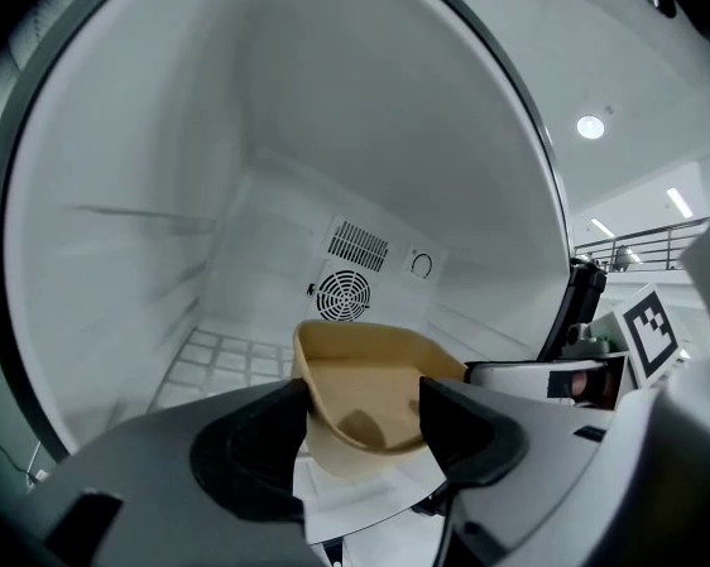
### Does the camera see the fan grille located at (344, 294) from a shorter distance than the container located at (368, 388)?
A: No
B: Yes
A

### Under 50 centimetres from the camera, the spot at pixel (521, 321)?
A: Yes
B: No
A

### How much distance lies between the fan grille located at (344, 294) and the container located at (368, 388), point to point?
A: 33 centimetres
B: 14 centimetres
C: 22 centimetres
B

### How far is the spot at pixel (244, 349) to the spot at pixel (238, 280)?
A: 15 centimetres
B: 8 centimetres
B

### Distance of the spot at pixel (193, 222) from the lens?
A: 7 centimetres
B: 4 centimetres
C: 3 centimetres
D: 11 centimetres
D

